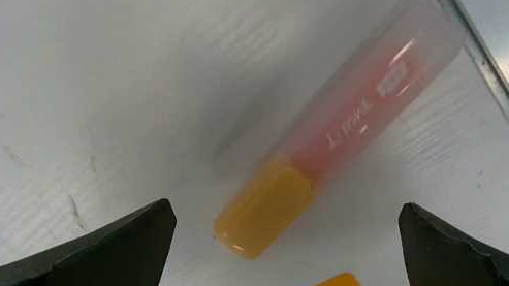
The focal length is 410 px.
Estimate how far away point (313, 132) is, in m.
0.150
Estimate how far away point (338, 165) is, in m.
0.156
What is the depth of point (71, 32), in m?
0.146
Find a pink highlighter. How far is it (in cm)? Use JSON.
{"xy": [379, 82], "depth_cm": 14.8}
